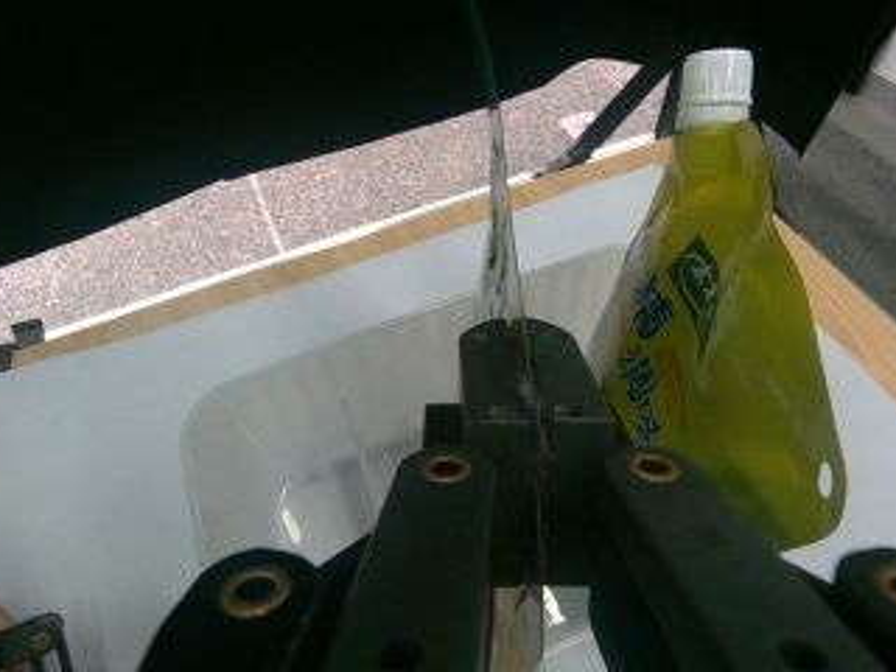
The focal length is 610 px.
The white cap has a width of 19 mm.
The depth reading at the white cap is 176 mm.
